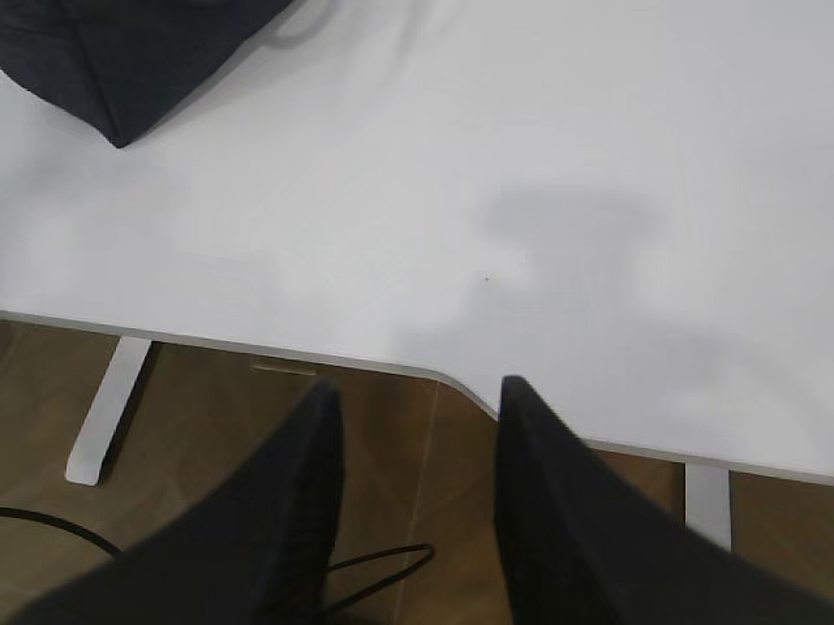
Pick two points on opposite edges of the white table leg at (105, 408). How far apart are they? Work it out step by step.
True span ≈ 6.2 cm
Edge pixels: (91, 403), (121, 415)
Apparent span = √((121 - 91)² + (415 - 403)²) = 32 px
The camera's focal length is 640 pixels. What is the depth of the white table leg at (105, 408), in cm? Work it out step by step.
Distance from the camera = focal length · true span / apparent span = 640 · 6.2 / 32 = 124.0 cm
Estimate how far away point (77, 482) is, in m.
1.120
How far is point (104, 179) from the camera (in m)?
0.434
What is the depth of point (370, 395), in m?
1.183
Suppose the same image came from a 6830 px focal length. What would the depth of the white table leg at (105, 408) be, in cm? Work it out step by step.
Distance from the camera = focal length · true span / apparent span = 6830 · 6.2 / 32 = 1323.3 cm
